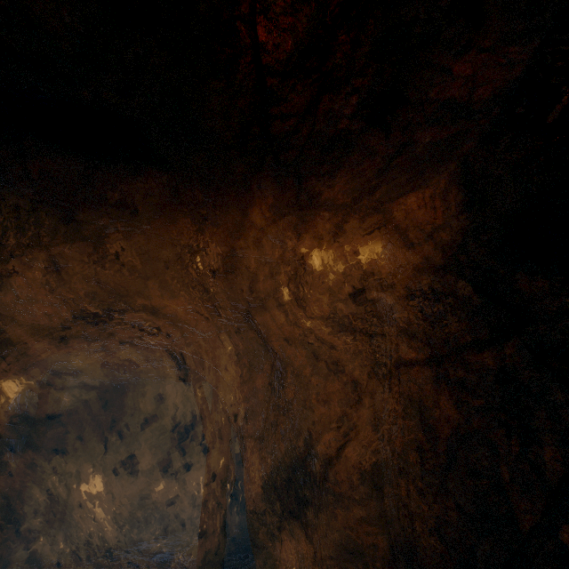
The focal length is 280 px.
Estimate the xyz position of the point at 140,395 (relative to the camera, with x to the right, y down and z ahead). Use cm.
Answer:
(-498, 384, 986)

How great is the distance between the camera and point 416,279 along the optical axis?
8.65 ft

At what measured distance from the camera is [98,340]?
5.85 meters

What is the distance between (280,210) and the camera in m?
2.60

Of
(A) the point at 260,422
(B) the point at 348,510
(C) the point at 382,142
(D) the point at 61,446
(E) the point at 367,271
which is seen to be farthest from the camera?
(D) the point at 61,446

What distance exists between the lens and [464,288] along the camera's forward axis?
7.22ft

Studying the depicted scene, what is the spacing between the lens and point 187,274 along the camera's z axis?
3.60 m

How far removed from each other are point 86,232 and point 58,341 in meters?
3.92

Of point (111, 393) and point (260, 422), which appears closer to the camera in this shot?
point (260, 422)

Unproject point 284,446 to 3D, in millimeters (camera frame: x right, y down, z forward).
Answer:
(-7, 2506, 4395)

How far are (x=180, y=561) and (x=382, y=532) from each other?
7.71 metres

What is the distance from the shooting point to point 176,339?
18.2 feet

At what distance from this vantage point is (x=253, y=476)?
16.6ft

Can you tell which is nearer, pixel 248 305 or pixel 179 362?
pixel 248 305

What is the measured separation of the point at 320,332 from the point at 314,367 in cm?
50

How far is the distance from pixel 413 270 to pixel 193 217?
209cm

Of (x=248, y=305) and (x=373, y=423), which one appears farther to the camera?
(x=248, y=305)

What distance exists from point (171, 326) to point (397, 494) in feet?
13.7

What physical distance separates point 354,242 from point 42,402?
27.7 ft

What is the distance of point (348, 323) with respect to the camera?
372cm

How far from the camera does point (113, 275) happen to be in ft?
11.8

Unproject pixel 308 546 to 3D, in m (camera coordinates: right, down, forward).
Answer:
(0.29, 3.22, 3.50)

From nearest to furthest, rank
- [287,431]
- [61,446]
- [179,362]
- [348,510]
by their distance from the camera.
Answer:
[348,510], [287,431], [179,362], [61,446]
